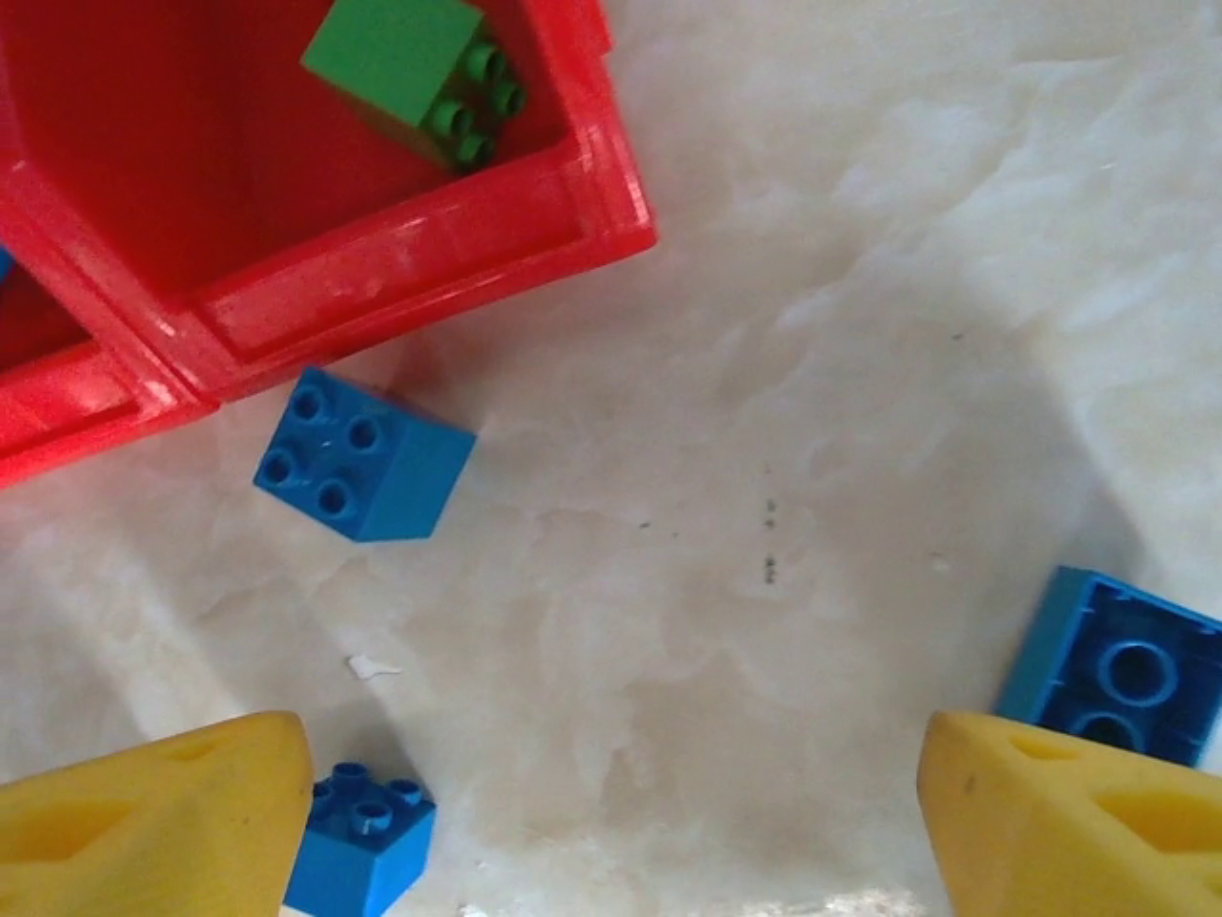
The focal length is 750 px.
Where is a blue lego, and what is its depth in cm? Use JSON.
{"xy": [367, 467], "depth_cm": 16.9}
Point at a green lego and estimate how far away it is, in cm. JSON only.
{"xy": [422, 62], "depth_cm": 17.8}
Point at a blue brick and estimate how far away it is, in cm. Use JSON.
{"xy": [363, 854], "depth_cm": 17.2}
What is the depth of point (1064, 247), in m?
0.179
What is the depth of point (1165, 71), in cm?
17.7
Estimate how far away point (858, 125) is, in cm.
19.1
